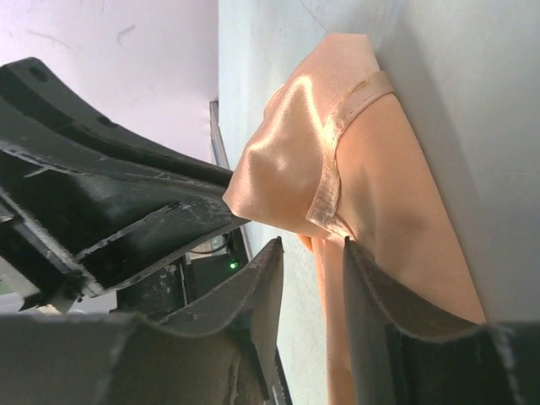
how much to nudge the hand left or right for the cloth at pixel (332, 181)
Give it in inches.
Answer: right by 0.3 inches
